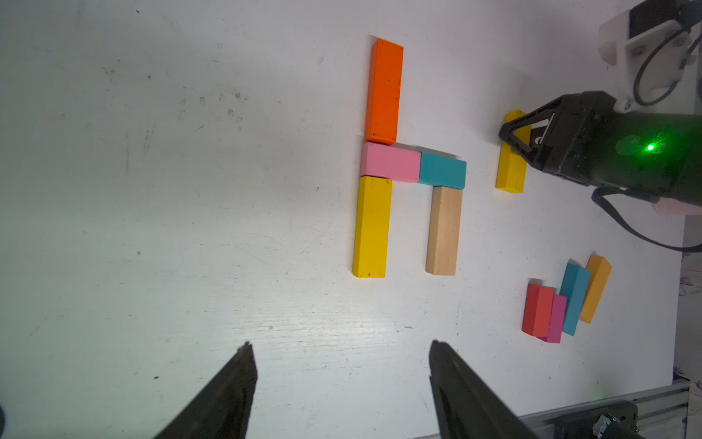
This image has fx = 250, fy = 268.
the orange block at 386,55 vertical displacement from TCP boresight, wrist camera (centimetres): 11.0 up
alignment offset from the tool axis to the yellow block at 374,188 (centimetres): 2.5 to the right, 0.6 up
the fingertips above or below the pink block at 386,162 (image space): below
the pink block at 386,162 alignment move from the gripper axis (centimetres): 3.6 to the right, 2.6 up
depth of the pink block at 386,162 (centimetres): 23.3
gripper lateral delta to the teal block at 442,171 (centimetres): 9.8 to the right
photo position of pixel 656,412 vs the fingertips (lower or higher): lower
